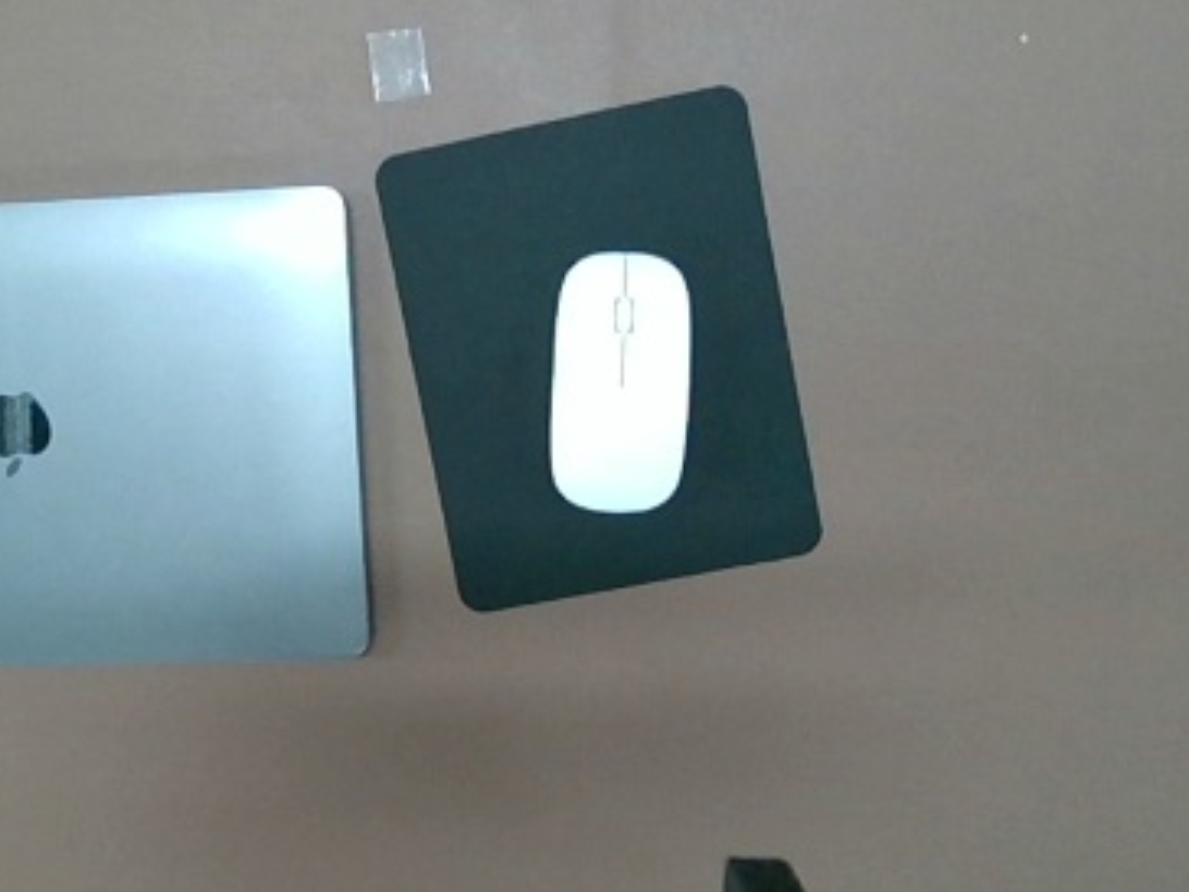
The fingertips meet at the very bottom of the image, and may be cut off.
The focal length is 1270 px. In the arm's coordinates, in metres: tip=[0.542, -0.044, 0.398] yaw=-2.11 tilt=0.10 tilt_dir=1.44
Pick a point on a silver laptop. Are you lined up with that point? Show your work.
Silver laptop: at (24, 436)
Going straight down, the gripper lands at: (492, 433)
Error right in the image ≈ -0.209 m
Error up in the image ≈ 0.001 m
Image right, in the arm's axes = (cos(yaw), sin(yaw)) = (cos(-2.11), sin(-2.11)) = (-0.513, -0.858)
Image up, in the arm's axes = (-sin(yaw), cos(yaw)) = (0.858, -0.513)
Move = error right × image right + error up × image up = -0.209 × (-0.513, -0.858) + 0.001 × (0.858, -0.513) = (0.108, 0.179) m
New position = tip + move = (0.542, -0.044) + (0.108, 0.179) = (0.650, 0.135) m
Length of the move = √(0.108² + 0.179²) = 0.209 m
Lined up (within 0.02 m)? 0.209 ≥ 0.02, so no
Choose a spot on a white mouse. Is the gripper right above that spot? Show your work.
White mouse: at (622, 331)
Going straight down, the gripper lands at: (492, 433)
Error right in the image ≈ 0.057 m
Error up in the image ≈ 0.045 m
Image right, in the arm's axes = (cos(yaw), sin(yaw)) = (cos(-2.11), sin(-2.11)) = (-0.513, -0.858)
Image up, in the arm's axes = (-sin(yaw), cos(yaw)) = (0.858, -0.513)
Move = error right × image right + error up × image up = 0.057 × (-0.513, -0.858) + 0.045 × (0.858, -0.513) = (0.009, -0.072) m
New position = tip + move = (0.542, -0.044) + (0.009, -0.072) = (0.551, -0.116) m
Length of the move = √(0.009² + (-0.072)²) = 0.073 m
Lined up (within 0.02 m)? 0.073 ≥ 0.02, so no
